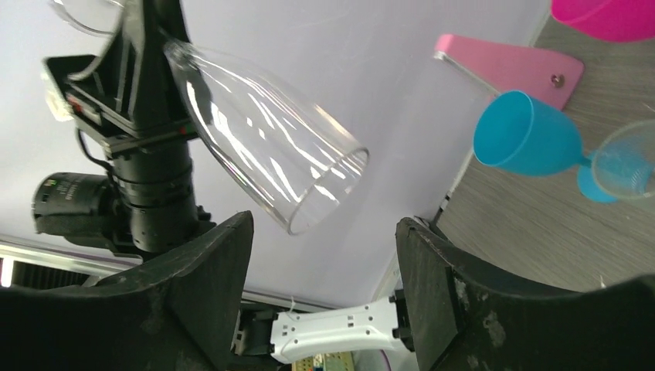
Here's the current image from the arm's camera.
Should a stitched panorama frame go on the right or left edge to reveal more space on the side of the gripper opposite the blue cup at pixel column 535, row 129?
left

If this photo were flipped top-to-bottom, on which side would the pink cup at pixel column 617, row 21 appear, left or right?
right

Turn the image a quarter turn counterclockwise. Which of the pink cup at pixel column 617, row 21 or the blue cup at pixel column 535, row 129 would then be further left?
the pink cup

